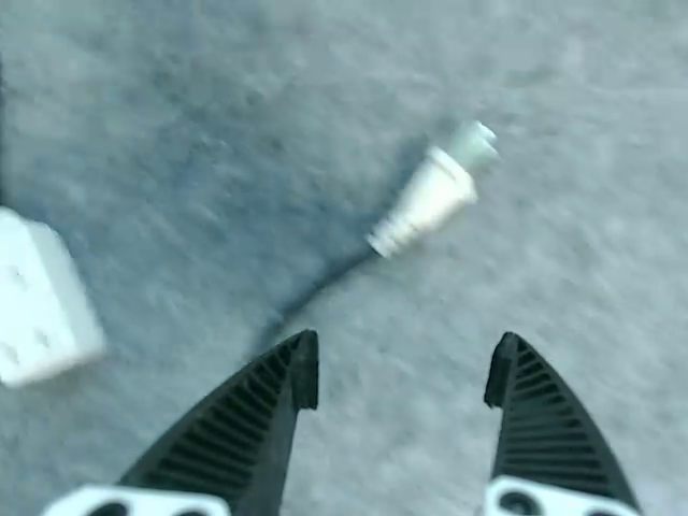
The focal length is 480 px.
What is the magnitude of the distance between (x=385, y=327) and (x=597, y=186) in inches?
3.59

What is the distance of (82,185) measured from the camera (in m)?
0.180

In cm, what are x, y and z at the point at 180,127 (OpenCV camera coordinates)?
(-6.5, -4.9, 18.0)

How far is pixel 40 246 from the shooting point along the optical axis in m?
0.171

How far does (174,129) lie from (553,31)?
0.471ft

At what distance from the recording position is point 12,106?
0.181m

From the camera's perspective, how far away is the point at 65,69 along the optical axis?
0.593 feet

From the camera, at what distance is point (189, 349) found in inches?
6.96

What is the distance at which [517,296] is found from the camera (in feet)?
0.570

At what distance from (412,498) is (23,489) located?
0.144 m

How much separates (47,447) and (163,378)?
0.167 feet

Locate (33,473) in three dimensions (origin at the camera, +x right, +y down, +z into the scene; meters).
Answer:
(-0.119, 0.079, 0.179)

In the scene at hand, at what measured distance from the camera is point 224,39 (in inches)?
7.09

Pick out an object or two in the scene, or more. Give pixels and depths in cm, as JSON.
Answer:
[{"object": "white two-prong plug", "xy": [435, 194], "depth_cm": 16.6}, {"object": "white outlet socket block", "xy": [38, 296], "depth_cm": 16.7}]

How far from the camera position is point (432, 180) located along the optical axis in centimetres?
16.4
